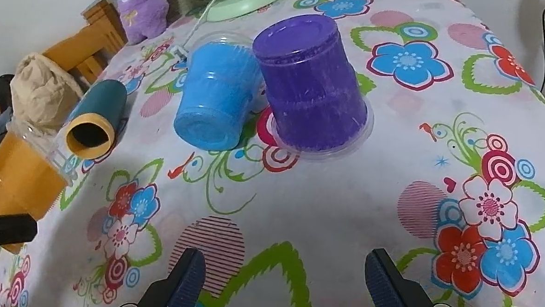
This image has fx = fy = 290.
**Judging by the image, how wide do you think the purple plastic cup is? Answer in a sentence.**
That'd be about 2.3in.

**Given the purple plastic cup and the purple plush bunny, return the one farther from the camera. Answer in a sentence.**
The purple plush bunny, it's more distant.

